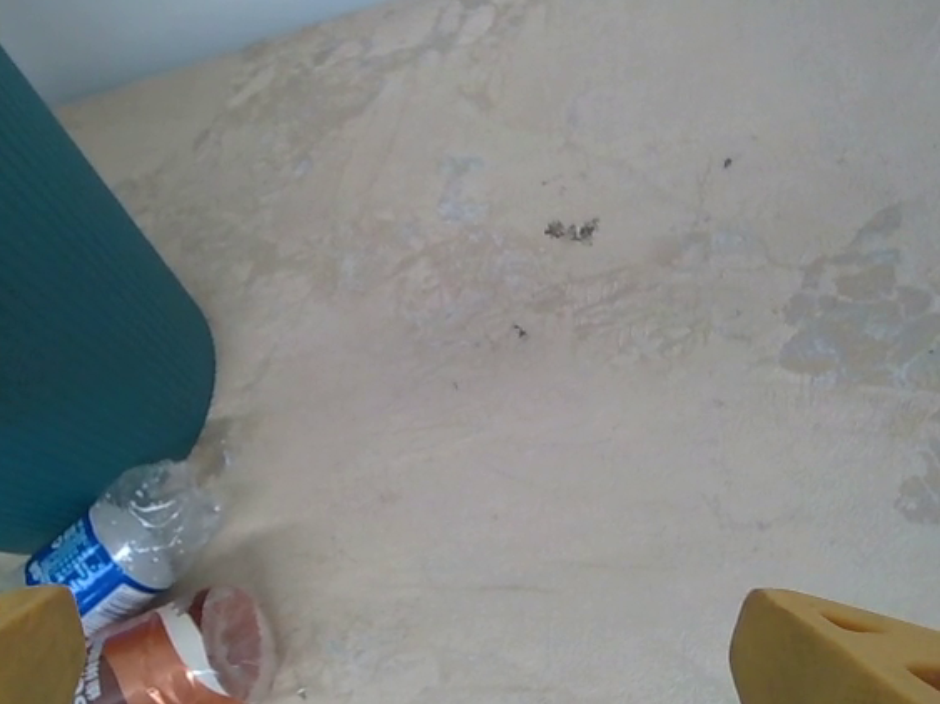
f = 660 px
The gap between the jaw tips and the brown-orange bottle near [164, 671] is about 0.220 meters.
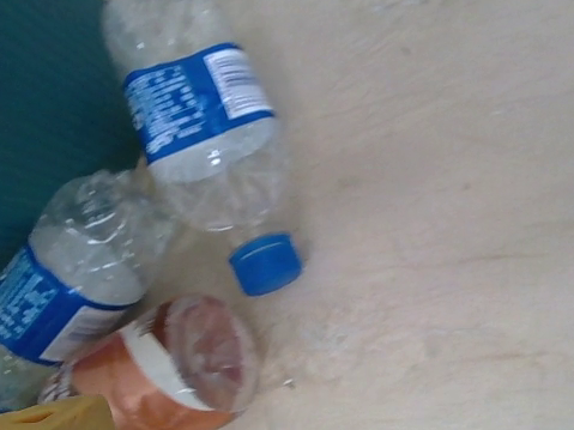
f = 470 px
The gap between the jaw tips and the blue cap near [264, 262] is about 0.124 meters.
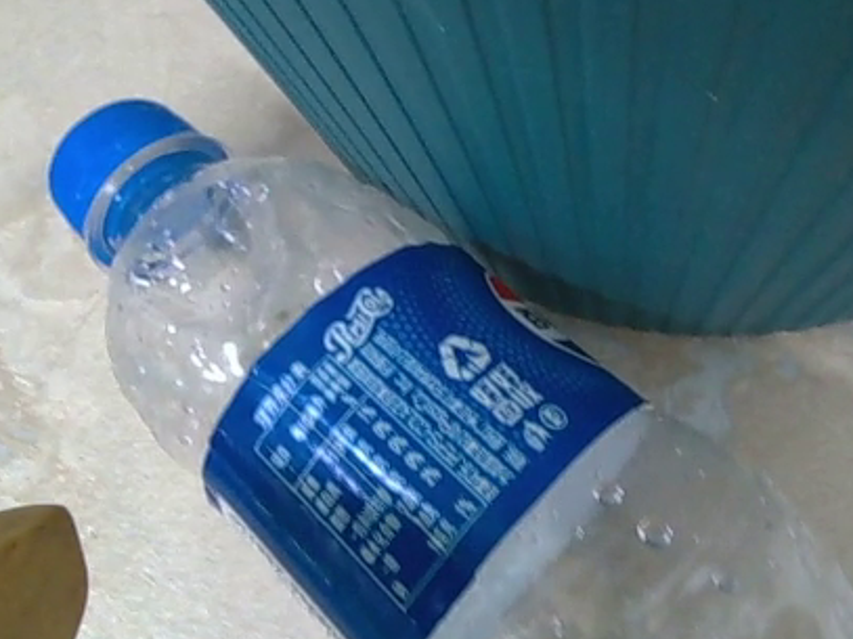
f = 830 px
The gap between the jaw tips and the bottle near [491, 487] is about 0.009 meters.
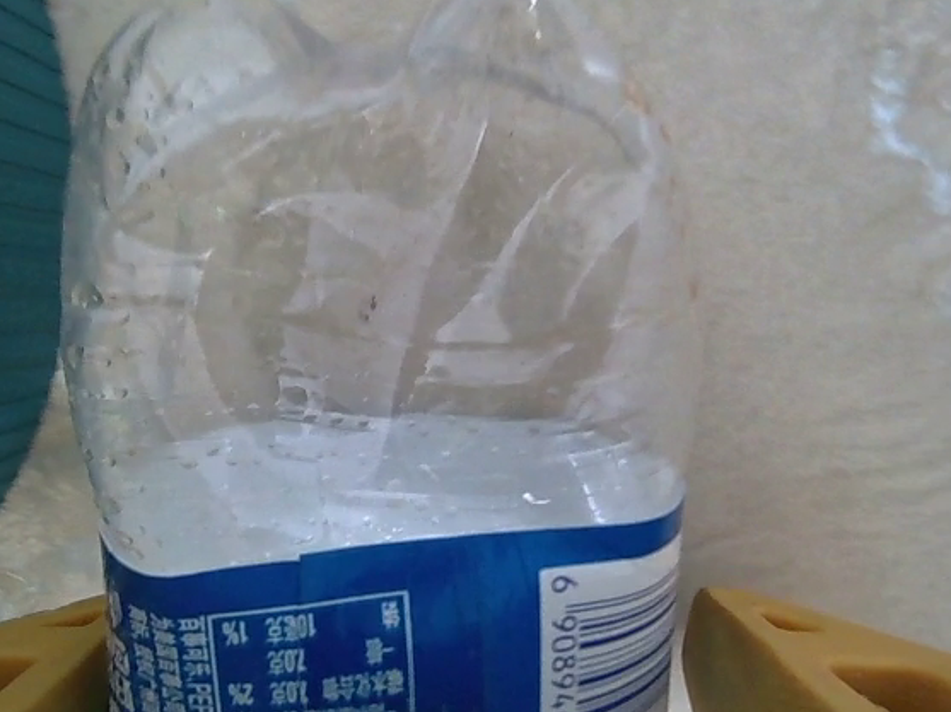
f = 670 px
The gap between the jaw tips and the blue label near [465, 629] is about 0.032 meters.
